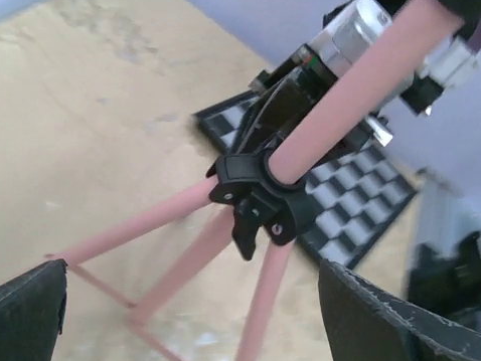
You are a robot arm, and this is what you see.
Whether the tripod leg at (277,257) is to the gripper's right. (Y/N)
Y
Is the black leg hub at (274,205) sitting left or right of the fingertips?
right
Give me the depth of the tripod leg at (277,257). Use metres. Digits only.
0.238
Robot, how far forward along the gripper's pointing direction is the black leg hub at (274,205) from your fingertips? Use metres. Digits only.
0.062
